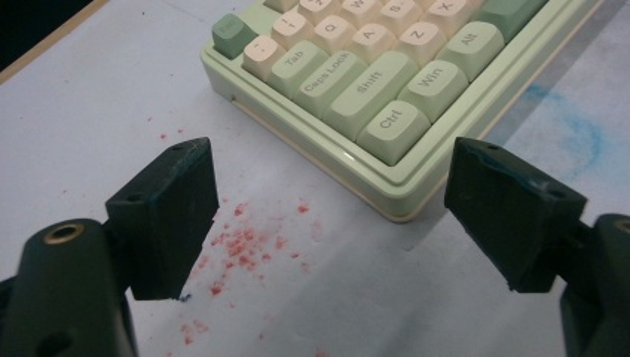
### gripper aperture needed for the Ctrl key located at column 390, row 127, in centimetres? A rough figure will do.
2cm.

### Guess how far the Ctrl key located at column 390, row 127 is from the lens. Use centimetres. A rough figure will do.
12cm.

